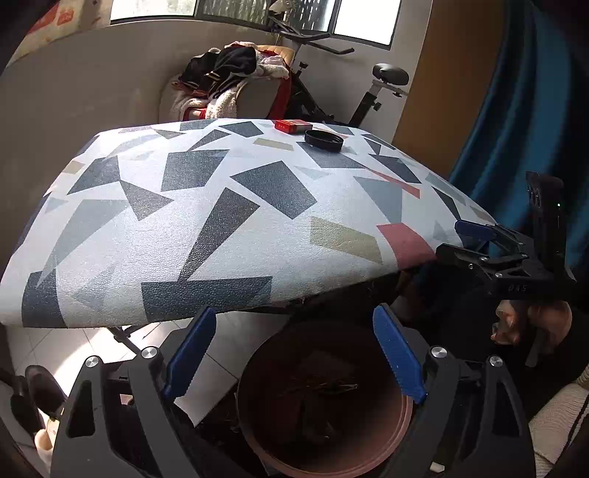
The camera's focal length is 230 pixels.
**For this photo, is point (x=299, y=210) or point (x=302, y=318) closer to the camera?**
point (x=299, y=210)

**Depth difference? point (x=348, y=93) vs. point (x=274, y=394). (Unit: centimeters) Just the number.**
88.5

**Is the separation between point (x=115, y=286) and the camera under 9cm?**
no

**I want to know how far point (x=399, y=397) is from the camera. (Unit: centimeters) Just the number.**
27.2

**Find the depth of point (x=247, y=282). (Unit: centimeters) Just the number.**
19.5

